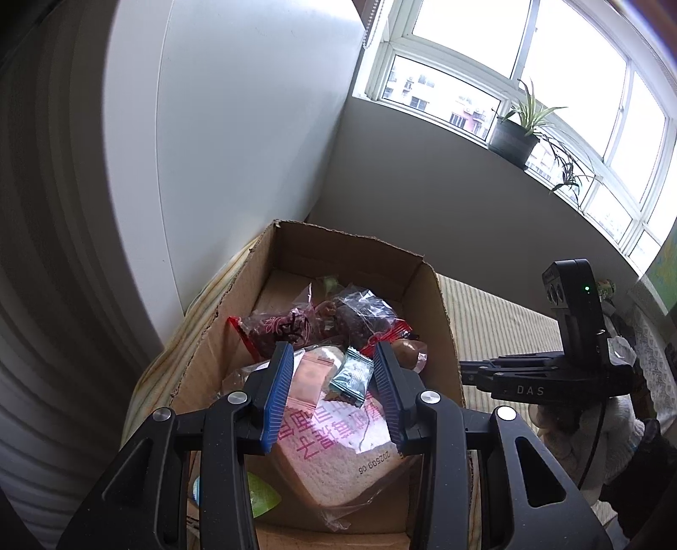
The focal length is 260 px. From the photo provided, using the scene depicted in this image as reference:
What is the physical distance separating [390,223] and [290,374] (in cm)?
71.1

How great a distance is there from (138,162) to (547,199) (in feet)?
3.007

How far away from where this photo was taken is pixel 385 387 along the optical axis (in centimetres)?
9.2

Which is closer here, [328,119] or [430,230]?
[328,119]

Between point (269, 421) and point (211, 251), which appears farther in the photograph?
point (211, 251)

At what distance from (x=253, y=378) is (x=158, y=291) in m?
0.104

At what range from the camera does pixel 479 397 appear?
0.712 ft

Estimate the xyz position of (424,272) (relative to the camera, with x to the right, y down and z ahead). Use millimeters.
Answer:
(93, -8, 256)

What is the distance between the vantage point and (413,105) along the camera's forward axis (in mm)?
1136

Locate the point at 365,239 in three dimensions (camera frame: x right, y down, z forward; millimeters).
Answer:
(32, -41, 256)

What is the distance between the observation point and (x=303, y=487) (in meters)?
0.104

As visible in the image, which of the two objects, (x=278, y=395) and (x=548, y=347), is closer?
(x=278, y=395)

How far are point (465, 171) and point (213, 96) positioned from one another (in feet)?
2.218

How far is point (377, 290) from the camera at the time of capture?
0.287 m

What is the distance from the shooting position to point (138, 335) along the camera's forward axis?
159 mm

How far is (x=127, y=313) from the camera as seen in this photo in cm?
14.2

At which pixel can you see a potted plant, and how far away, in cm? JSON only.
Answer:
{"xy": [514, 138], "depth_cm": 51.4}

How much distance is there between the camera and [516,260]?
72.4 centimetres
